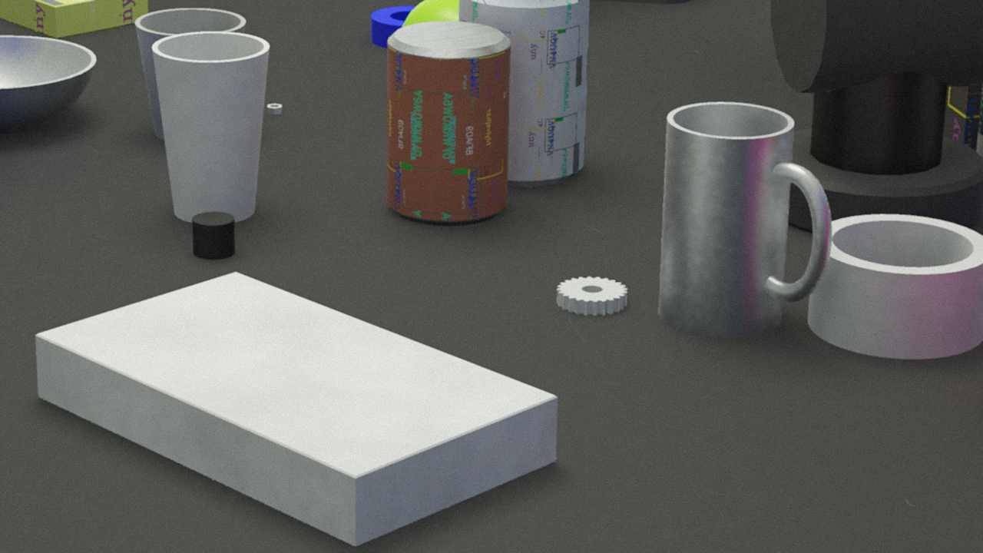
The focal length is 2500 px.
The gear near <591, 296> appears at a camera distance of 138 centimetres.
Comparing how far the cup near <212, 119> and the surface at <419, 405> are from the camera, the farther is the cup near <212, 119>.
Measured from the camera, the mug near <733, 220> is 132 centimetres away.
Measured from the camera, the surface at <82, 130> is 168 centimetres away.
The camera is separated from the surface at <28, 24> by 192 centimetres.
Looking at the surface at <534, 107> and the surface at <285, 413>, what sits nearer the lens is the surface at <285, 413>.
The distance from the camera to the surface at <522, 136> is 156 centimetres.
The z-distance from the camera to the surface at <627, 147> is 167 centimetres.
